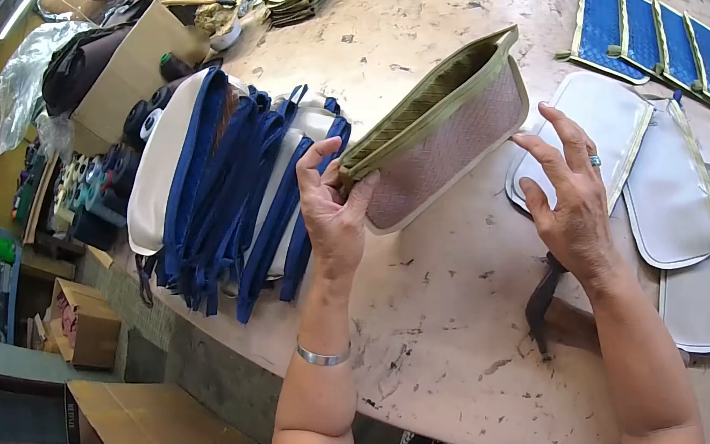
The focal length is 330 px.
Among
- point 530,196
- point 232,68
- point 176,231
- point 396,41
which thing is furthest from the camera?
point 232,68

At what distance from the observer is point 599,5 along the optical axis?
33.4cm

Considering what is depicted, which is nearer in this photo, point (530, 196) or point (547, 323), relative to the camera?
point (530, 196)

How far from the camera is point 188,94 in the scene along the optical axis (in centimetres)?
34.4

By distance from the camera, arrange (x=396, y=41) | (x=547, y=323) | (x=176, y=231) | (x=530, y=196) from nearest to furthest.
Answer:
(x=530, y=196)
(x=547, y=323)
(x=176, y=231)
(x=396, y=41)

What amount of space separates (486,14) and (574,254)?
1.353 ft

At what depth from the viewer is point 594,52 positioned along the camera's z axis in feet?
1.035

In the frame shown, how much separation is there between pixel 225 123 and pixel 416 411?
0.364 m

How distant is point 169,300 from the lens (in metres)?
0.478

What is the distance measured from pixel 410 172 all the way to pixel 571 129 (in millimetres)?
144

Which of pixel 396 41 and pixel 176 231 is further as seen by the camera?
pixel 396 41

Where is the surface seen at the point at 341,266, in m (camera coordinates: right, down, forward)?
(-0.012, 0.038, 0.283)

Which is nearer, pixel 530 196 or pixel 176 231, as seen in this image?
pixel 530 196

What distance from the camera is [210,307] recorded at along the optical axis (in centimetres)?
37.1

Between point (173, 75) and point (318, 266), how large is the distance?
583mm

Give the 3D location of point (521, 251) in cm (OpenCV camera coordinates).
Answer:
(16.9, 3.0, 30.5)

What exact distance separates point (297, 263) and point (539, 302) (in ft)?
0.841

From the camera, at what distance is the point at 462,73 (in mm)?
285

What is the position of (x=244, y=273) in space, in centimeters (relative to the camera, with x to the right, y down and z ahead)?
(-12.6, 5.7, 35.8)

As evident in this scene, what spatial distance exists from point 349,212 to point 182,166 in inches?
7.19

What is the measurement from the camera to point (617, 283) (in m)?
0.193

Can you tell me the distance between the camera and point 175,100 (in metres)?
0.353

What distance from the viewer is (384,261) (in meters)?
0.357
